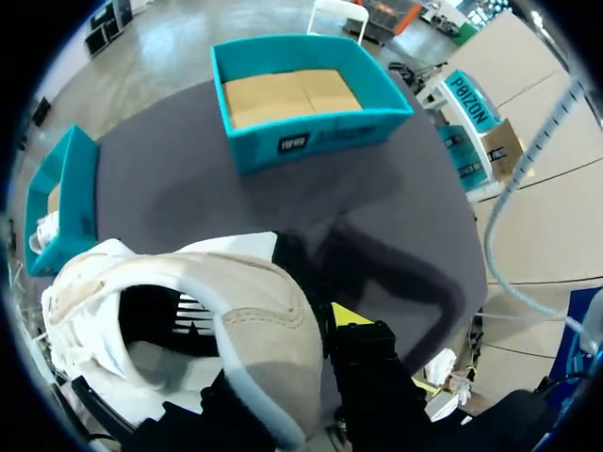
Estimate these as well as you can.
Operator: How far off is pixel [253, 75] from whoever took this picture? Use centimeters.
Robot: 39.1 centimeters
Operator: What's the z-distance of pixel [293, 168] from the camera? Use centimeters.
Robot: 39.4 centimeters
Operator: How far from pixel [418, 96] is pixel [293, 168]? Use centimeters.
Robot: 125.5 centimeters
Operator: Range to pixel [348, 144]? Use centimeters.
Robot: 41.4 centimeters
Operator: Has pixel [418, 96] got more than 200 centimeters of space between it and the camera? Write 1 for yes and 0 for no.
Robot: 0
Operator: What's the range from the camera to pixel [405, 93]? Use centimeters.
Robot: 54.7 centimeters
